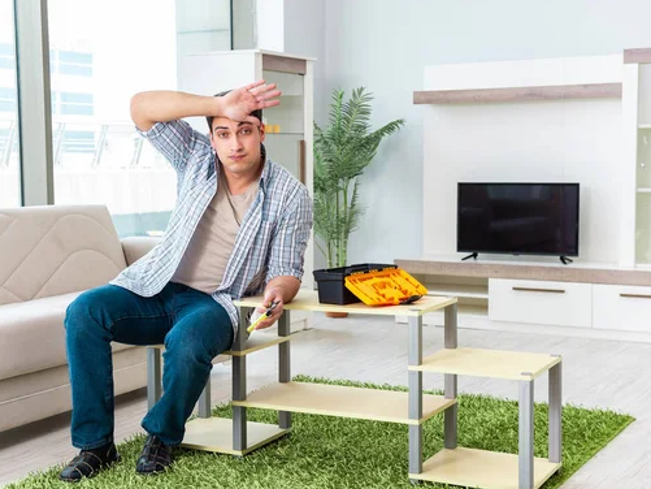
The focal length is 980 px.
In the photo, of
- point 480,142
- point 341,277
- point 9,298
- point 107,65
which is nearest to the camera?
point 341,277

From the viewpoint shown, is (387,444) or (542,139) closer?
(387,444)

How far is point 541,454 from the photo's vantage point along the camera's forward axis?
10.8 feet

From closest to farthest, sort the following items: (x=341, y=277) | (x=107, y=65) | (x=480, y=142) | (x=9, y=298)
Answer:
(x=341, y=277) < (x=9, y=298) < (x=107, y=65) < (x=480, y=142)

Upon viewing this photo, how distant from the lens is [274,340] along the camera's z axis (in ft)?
11.2

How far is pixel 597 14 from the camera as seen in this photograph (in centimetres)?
617

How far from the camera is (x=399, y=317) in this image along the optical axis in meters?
6.17

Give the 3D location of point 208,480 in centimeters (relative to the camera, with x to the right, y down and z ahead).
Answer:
(-36, 72, 300)

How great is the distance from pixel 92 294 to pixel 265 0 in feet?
13.3

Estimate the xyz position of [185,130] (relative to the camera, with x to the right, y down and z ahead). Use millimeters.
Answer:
(-479, -388, 3329)

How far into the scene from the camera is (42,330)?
3520mm

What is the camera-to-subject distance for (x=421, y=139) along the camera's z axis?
6860 millimetres

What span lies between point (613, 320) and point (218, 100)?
3.31 metres

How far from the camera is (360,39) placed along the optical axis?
23.1 feet

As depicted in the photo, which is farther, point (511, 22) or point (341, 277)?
point (511, 22)

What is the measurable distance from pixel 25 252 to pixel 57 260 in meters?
0.18

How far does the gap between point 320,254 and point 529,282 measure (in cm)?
183

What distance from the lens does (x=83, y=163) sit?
17.1 feet

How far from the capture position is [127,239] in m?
4.70

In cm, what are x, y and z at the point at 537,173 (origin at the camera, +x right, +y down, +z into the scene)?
(134, -45, 623)

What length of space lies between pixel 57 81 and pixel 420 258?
2.54 m

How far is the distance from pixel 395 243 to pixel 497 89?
1.44m
